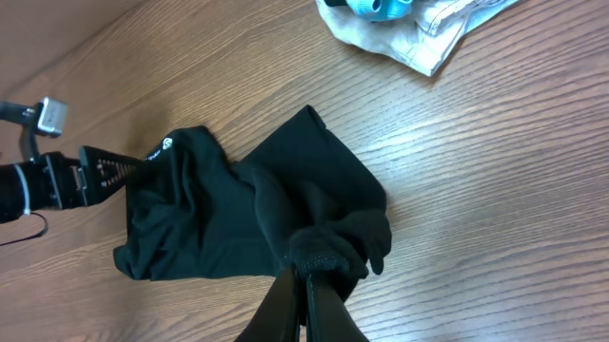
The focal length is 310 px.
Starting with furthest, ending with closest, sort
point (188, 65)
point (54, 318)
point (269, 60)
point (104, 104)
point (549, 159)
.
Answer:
1. point (54, 318)
2. point (104, 104)
3. point (188, 65)
4. point (269, 60)
5. point (549, 159)

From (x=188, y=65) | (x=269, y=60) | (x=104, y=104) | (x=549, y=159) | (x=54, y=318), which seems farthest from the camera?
(x=54, y=318)

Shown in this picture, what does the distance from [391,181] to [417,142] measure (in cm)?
5.6

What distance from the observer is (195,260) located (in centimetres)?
47.0

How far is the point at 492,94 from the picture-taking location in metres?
0.344

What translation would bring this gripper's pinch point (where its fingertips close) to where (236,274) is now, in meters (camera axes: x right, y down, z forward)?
(-0.096, 0.120, 0.361)

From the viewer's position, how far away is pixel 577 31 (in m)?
0.317

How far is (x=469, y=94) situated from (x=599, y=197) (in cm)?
16.3

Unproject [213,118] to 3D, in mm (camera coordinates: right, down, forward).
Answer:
(-137, -80, 481)

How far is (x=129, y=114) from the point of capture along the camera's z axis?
1.798ft

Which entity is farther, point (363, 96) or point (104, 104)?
point (104, 104)

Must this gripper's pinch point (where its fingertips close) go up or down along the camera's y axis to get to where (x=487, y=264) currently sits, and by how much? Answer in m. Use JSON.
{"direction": "down", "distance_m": 0.072}

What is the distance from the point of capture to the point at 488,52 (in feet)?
1.134

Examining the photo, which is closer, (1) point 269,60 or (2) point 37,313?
(1) point 269,60

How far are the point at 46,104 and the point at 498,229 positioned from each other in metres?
0.529

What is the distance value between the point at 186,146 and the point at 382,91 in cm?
29.7

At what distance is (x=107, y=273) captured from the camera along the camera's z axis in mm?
563

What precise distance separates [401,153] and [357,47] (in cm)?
14.9

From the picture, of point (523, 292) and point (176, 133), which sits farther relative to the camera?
point (176, 133)

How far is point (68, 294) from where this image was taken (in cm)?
60.0

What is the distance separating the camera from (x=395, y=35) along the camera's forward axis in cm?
32.7

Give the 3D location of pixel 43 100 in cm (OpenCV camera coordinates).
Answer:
(-29.7, -8.0, 35.1)

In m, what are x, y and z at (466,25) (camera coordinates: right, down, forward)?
(0.180, -0.158, 0.333)

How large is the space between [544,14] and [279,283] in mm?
413

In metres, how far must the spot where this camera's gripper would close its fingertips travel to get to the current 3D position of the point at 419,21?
0.311

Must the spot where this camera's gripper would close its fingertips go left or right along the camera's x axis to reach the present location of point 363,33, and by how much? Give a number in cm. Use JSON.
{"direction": "right", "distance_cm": 6.9}

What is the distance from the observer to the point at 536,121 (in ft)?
1.078
